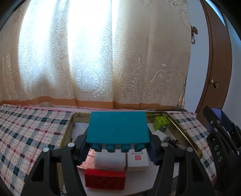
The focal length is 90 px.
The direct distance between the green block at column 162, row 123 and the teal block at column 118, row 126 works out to 0.182 meters.
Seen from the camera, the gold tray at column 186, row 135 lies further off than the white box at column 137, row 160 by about 0.036 meters.
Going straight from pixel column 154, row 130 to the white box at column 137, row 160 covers 0.132 meters.
